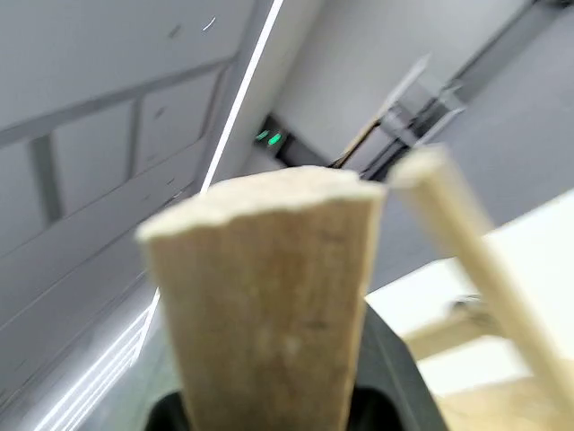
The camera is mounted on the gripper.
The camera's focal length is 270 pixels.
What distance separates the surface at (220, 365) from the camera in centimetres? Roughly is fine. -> I'd estimate 5 centimetres.
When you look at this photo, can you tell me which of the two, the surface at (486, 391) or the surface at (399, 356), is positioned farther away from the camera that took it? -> The surface at (486, 391).
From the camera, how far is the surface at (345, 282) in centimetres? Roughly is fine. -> About 5 centimetres.
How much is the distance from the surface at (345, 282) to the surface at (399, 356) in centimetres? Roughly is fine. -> That's roughly 3 centimetres.
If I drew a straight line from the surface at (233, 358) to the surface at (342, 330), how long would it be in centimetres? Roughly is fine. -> Looks like 2 centimetres.
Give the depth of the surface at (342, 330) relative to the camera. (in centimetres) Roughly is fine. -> Around 5 centimetres.
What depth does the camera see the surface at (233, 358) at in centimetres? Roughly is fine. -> Estimated at 5 centimetres.
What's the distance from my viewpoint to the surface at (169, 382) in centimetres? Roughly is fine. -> About 6 centimetres from the camera.
